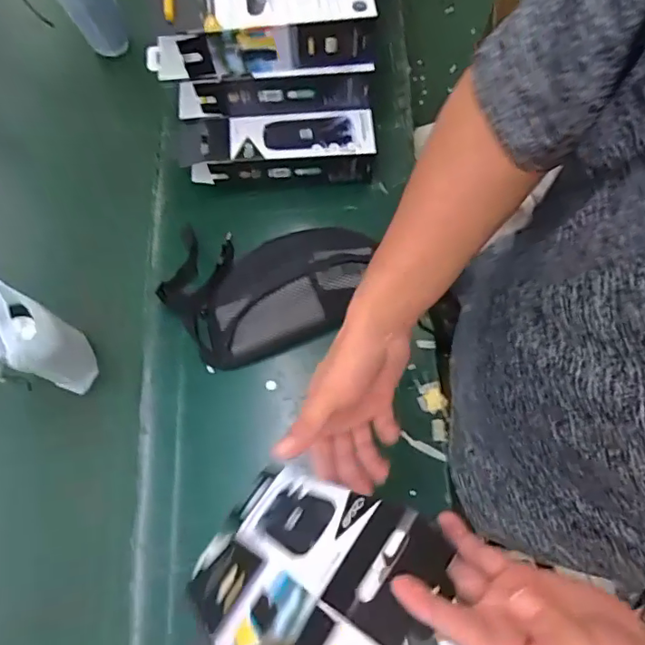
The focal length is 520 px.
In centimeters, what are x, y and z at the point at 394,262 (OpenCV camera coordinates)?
(5.4, -4.3, 38.2)

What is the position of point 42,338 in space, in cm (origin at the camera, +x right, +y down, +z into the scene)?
(-29.7, 1.9, 56.6)

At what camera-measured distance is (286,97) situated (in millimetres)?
731

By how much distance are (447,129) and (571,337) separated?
0.169 m

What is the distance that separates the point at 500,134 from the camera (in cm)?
34.5

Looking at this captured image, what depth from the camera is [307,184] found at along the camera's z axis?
0.808m

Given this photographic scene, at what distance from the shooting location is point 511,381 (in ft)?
1.335

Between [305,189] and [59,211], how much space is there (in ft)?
2.376

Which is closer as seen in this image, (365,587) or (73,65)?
(365,587)

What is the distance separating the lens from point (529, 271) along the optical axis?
0.397m

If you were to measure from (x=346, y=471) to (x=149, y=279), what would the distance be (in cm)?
44.5

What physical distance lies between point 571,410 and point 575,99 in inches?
7.72

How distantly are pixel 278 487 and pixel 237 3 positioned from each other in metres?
0.582

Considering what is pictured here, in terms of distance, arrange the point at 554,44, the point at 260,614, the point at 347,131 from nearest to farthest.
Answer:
the point at 554,44, the point at 260,614, the point at 347,131

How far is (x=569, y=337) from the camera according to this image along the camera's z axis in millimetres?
340

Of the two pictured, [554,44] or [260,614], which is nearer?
[554,44]

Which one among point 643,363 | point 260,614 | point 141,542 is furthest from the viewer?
point 141,542

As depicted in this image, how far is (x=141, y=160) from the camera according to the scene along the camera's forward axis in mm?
965

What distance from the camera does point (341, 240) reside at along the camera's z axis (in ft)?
2.443

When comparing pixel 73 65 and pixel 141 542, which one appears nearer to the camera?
pixel 141 542

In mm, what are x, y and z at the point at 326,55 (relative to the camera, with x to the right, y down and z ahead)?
(6, -336, 674)

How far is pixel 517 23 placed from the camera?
329mm

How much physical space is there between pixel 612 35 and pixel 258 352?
1.719ft
